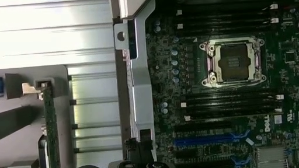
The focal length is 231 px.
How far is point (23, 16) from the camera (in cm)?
36.4
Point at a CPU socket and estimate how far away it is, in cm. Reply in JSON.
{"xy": [232, 62], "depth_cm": 34.9}
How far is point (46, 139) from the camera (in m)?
0.293
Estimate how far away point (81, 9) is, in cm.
36.3
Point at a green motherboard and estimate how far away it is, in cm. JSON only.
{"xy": [289, 79], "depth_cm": 35.4}
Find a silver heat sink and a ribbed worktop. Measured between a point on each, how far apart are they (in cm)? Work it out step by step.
Silver heat sink: pixel (274, 161), depth ≈ 35.1 cm
Ribbed worktop: pixel (27, 9), depth ≈ 36.3 cm
Offset in the image plane ≈ 45.3 cm
Depth offset = 36.3 − 35.1 = 1.2 cm
Total distance = √(offset in the image plane² + depth offset²) = √(45.3² + 1.2²) = 45.3 cm
